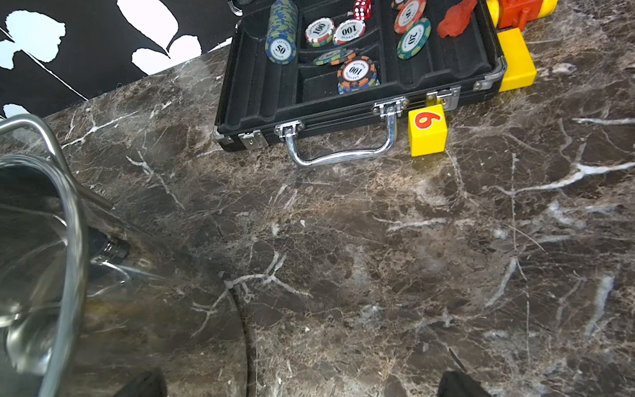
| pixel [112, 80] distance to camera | 532 mm. |
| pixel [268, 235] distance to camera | 278 mm. |
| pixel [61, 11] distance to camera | 435 mm. |
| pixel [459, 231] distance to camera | 237 mm. |
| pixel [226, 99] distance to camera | 343 mm. |
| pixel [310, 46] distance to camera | 371 mm. |
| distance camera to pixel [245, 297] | 255 mm. |
